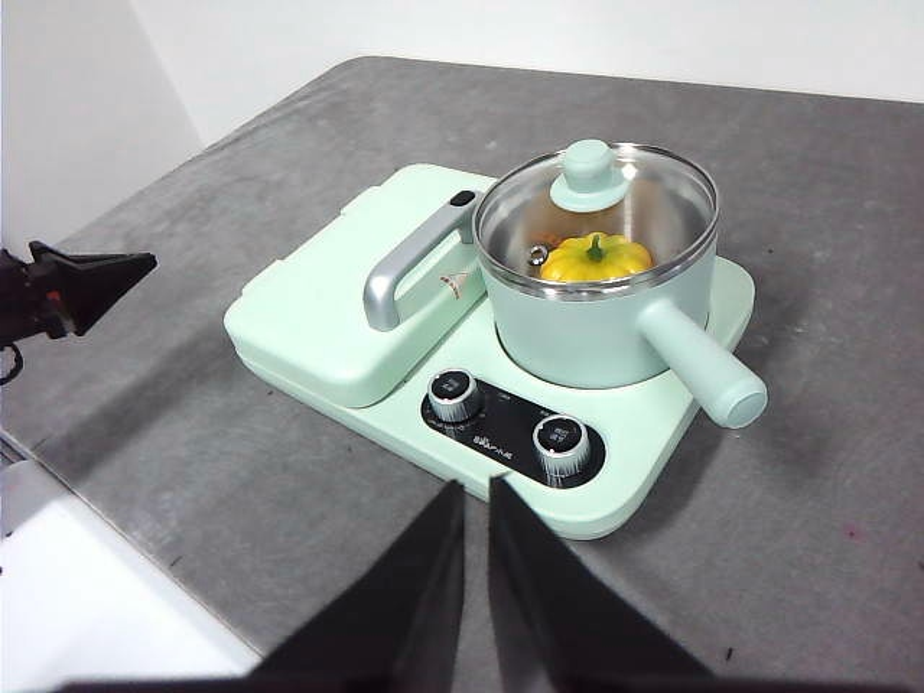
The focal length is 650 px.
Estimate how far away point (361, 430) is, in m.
0.48
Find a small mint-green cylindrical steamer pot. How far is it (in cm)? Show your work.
Position in the image: (608, 332)
Opposite edges: (497, 323), (712, 271)
Span in pixels = sqrt((712 - 497)**2 + (323 - 271)**2) = 221 px
True span ~ 14.0 cm
Depth = focal length * true span / span in pixels = 650 * 14.0 / 221 = 41.2 cm
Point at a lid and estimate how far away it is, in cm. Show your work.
Position in the image: (640, 194)
Opposite edges: (474, 220), (715, 220)
Span in pixels = 715 - 474 = 241 px
True span ~ 15.1 cm
Depth = focal length * true span / span in pixels = 650 * 15.1 / 241 = 40.7 cm
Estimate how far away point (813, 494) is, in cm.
41.2
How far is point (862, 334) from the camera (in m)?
0.49
